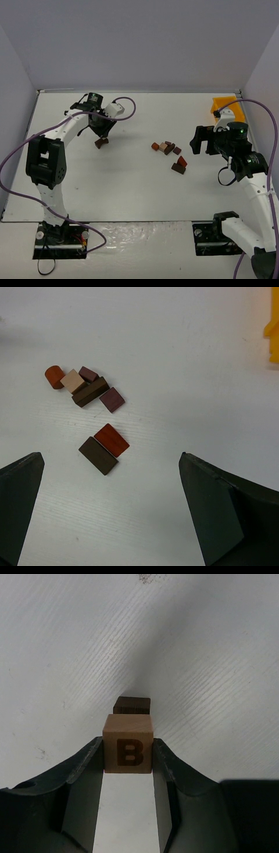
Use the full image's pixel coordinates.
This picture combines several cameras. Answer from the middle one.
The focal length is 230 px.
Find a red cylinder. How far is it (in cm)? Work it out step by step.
Position in the image: (54, 377)
Edges: (49, 367), (62, 387)
Span in the image = √((62 − 49)² + (387 − 367)²) = 24 px
Real span ≈ 3.8 cm
Distance = focal length × real span / span in the image = 230 × 3.8 / 24 = 36.4 cm
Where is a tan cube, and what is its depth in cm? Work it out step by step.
Position in the image: (72, 380)
Edges: (66, 374), (80, 390)
Span in the image = √((80 − 66)² + (390 − 374)²) = 21 px
Real span ≈ 3.3 cm
Distance = focal length × real span / span in the image = 230 × 3.3 / 21 = 36.1 cm
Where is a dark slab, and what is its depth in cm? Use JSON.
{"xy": [97, 455], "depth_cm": 35.3}
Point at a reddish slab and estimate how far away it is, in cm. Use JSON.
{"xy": [111, 440], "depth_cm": 34.7}
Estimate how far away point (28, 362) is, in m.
0.414
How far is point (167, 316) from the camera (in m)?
0.380
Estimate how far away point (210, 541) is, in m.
0.102
